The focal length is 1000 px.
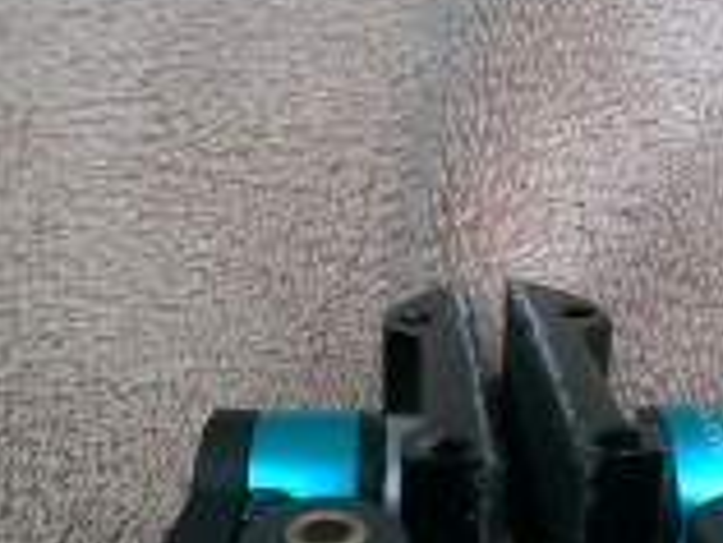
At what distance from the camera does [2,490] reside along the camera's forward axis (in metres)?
0.110

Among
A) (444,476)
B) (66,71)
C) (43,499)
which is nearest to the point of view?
(444,476)

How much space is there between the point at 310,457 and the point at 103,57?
0.092m

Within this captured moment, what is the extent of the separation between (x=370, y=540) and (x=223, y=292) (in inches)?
2.49

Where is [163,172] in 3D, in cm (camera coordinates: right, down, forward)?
(-2.7, -1.3, 13.8)

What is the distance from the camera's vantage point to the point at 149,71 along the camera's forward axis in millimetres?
150

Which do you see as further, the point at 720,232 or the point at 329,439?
the point at 720,232

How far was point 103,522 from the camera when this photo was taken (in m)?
0.108

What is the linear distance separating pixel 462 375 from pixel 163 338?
47 mm

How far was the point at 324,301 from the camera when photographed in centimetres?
12.6

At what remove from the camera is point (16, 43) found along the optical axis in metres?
0.155

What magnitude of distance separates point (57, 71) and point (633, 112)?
3.28 inches

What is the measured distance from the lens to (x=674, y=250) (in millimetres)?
125

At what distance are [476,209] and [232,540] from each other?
6.5 cm

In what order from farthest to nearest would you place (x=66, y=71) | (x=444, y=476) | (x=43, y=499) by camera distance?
(x=66, y=71), (x=43, y=499), (x=444, y=476)

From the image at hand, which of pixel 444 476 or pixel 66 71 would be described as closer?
pixel 444 476

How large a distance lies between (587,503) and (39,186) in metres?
0.090

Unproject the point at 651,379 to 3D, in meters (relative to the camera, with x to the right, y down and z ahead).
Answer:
(0.034, 0.013, 0.116)

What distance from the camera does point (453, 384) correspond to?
0.088m

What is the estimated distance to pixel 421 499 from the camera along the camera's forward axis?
78 mm

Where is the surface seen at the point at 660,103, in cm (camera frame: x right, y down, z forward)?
(4.1, -2.3, 13.7)

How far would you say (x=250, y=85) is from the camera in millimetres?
147

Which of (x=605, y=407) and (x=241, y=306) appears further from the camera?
(x=241, y=306)
